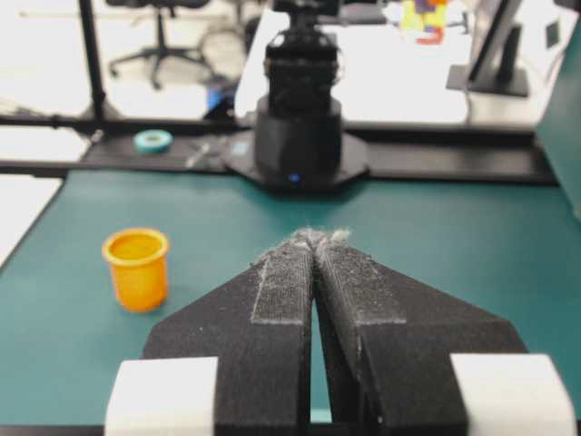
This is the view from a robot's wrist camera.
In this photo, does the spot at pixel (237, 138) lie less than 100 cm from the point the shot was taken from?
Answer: Yes.
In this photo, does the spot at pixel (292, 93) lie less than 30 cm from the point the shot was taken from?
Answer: No.
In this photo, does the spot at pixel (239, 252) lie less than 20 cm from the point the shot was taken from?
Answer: No.
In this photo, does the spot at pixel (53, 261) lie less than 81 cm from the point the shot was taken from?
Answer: Yes.
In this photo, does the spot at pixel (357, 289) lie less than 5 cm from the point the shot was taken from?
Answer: No.
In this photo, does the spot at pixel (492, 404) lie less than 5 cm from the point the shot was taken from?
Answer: No.
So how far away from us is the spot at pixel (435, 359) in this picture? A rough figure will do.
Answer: 8 cm.
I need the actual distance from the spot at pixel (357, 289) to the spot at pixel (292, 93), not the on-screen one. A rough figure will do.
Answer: 55 cm.
